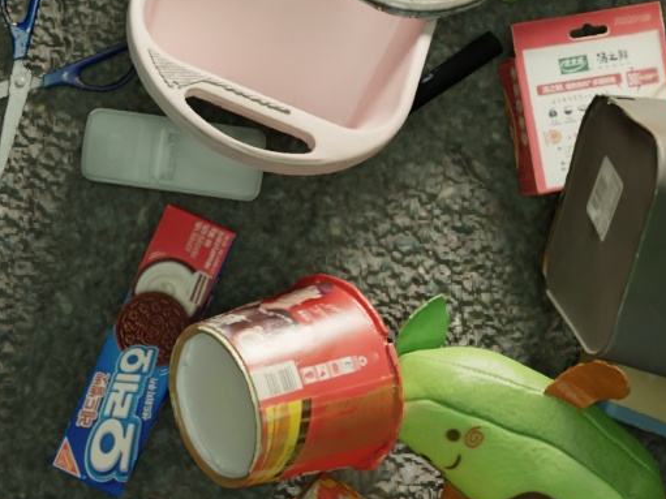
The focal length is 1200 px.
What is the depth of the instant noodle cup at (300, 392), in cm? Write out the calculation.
Edges: (169, 379), (402, 379)
Actual size ≈ 15.7 cm
Apparent size = 402 - 169 = 233 px
Distance = focal length × actual size / apparent size = 1200 × 15.7 / 233 = 80.9 cm
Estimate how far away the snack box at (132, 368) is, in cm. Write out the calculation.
Edges: (203, 218), (86, 482)
Actual size ≈ 20.9 cm
Apparent size = √((203 - 86)² + (482 - 218)²) = 289 px
Distance = focal length × actual size / apparent size = 1200 × 20.9 / 289 = 86.8 cm
